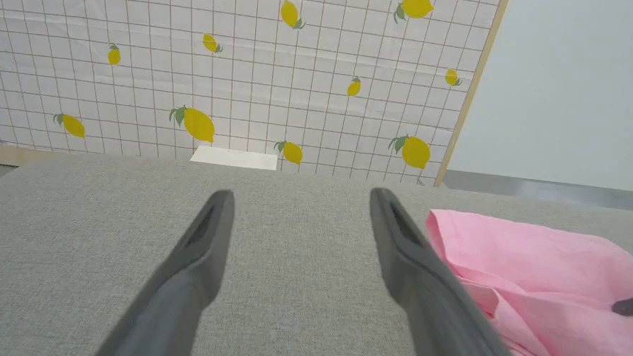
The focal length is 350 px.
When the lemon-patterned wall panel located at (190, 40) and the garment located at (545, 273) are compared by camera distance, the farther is the lemon-patterned wall panel.
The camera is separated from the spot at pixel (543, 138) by 1141 mm.
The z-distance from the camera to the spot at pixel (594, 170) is 1210 mm.
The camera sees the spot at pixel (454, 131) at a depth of 946 mm.
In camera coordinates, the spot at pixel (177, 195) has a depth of 358 mm.
